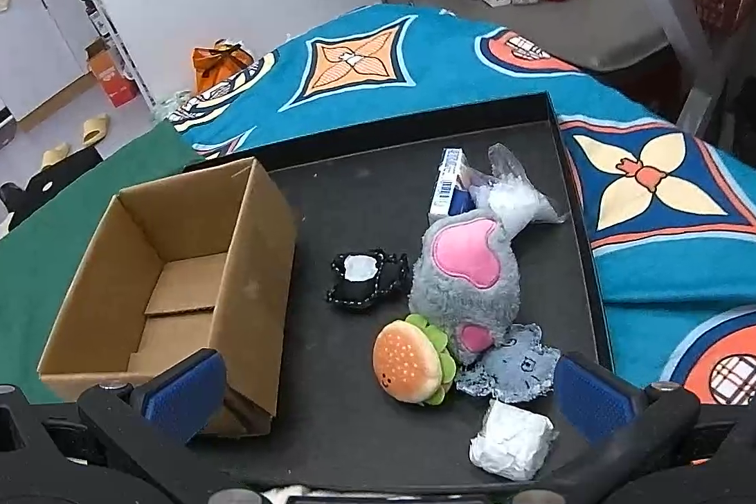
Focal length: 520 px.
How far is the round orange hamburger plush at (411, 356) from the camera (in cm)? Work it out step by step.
Physical size: about 5.6 cm
Opposite edges: (400, 320), (426, 403)
Size in pixels = sqrt((426 - 400)^2 + (403 - 320)^2) = 87 px
Distance = focal length * physical size / size in pixels = 520 * 5.6 / 87 = 33.5 cm
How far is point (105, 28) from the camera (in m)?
1.605
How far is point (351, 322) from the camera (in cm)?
39.3
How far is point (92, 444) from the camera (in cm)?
7.5
